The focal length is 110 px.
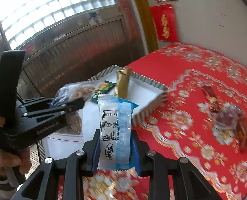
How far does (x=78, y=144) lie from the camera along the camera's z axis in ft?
0.69

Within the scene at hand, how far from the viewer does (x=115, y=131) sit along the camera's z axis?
10.3 centimetres

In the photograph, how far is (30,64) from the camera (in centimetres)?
34.5

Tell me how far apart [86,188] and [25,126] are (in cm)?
14.9

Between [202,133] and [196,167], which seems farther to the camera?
[202,133]

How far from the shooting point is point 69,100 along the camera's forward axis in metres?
0.17

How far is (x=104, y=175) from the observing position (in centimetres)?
15.3

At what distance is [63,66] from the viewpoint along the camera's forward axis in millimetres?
462

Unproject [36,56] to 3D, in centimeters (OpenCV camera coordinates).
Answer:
(-39.0, -20.5, 34.9)

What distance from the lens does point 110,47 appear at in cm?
57.2

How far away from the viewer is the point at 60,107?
0.454 feet

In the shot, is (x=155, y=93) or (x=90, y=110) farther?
(x=90, y=110)

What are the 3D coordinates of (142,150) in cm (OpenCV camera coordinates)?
(1.6, 4.1, 8.1)

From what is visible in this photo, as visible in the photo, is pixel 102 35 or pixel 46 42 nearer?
pixel 46 42

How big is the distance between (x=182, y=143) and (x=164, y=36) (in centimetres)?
69.9

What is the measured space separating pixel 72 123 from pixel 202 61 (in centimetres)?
47.7

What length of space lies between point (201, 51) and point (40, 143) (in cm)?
72.1
